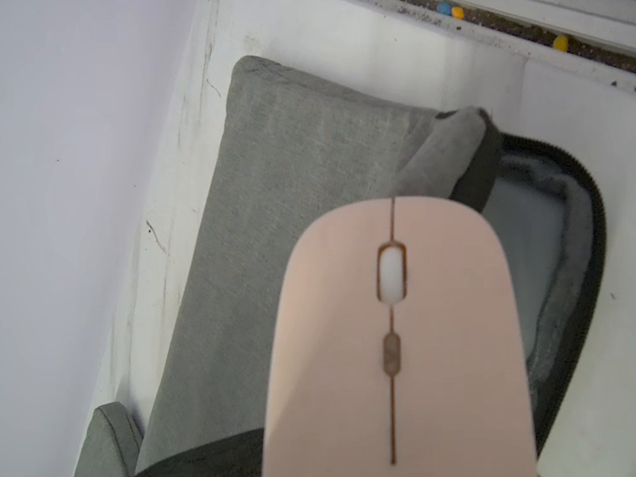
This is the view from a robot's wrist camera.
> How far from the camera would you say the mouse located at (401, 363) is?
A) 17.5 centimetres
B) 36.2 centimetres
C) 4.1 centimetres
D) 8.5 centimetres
D) 8.5 centimetres
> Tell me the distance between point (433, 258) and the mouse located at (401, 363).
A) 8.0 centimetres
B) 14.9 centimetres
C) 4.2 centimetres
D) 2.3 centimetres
D) 2.3 centimetres
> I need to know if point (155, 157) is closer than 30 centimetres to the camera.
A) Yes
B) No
B) No
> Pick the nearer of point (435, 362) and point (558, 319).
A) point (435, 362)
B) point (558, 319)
A) point (435, 362)
